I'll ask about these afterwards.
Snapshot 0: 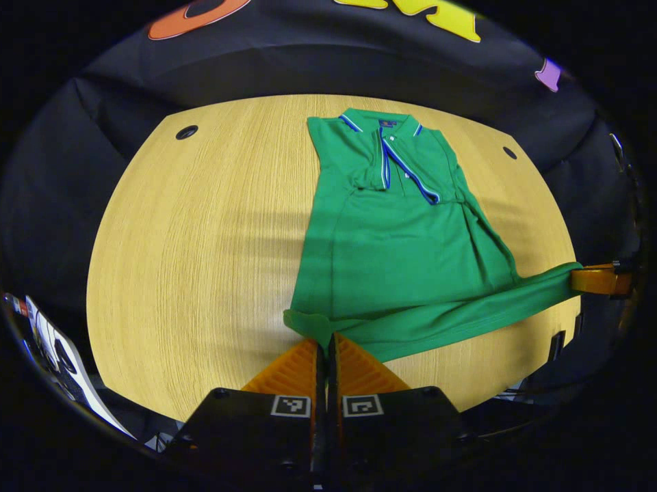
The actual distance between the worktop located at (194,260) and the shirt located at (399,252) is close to 10.3 in.
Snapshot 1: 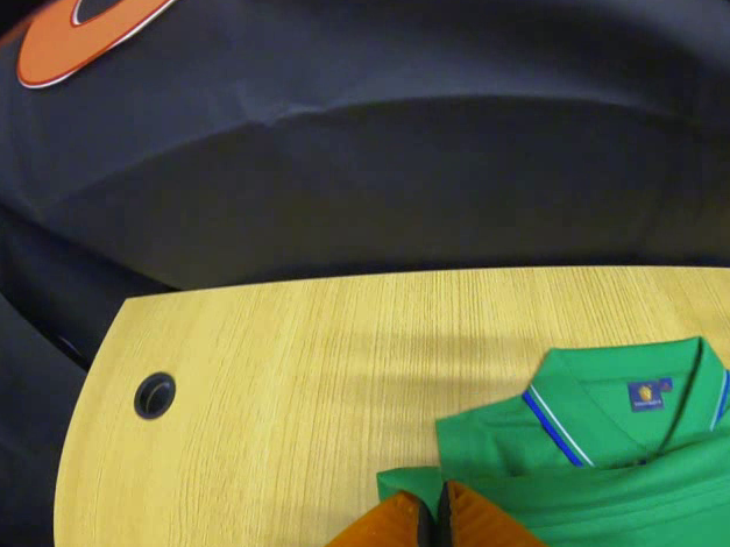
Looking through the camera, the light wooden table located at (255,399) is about 10.4 in away.
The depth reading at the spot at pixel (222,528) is 7.4 in.
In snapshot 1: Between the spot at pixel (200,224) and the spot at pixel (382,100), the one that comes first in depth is the spot at pixel (382,100).
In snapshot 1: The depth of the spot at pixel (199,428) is 10.0 in.
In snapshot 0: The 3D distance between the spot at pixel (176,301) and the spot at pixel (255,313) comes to 4.5 in.
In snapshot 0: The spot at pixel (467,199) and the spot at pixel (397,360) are 11.3 in apart.
